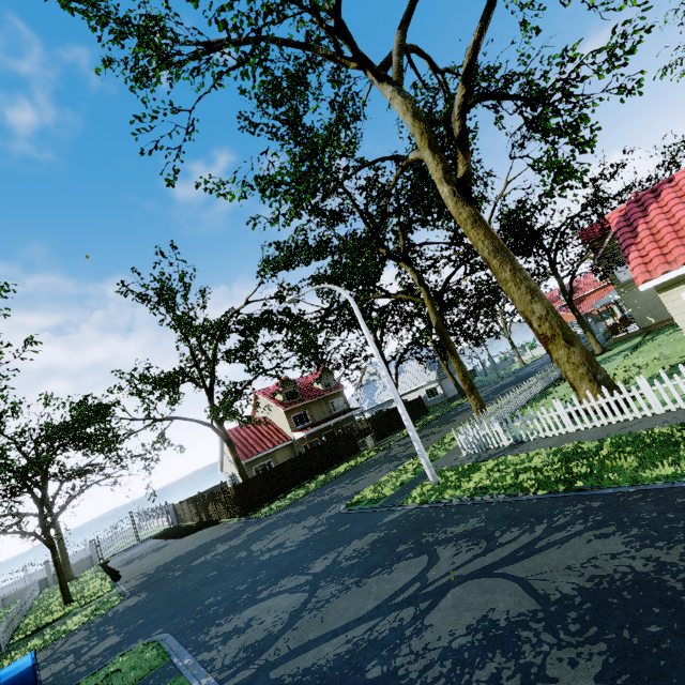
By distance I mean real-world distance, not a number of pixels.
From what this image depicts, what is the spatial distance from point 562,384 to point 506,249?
417 inches

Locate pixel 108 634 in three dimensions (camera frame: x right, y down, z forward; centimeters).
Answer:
(-794, 991, 1163)

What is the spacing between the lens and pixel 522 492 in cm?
849

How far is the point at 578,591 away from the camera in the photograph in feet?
15.6

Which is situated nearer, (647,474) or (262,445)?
(647,474)

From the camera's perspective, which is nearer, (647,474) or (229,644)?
(647,474)

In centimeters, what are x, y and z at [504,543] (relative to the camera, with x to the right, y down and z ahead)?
(318, 394, 672)

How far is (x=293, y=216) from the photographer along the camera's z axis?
22312 millimetres

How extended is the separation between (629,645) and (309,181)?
1838 centimetres

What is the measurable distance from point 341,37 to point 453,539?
776 inches

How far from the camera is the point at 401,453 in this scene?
21.6m

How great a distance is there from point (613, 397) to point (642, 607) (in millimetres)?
7603

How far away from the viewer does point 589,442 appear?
950 cm

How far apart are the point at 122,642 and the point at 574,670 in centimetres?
1251

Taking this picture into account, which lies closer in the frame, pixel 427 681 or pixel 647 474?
pixel 427 681

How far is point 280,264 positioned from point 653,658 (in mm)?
24391

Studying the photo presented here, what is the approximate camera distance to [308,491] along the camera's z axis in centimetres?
2245

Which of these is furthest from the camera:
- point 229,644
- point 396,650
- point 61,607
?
point 61,607

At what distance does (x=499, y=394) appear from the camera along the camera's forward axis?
29.3 m

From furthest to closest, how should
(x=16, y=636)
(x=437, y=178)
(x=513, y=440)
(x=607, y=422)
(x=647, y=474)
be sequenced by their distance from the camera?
(x=16, y=636)
(x=437, y=178)
(x=513, y=440)
(x=607, y=422)
(x=647, y=474)

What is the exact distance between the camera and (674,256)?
11.6 meters

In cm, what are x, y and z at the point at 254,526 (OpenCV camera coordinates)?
(-492, 1022, 1908)

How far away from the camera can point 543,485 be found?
8273 millimetres
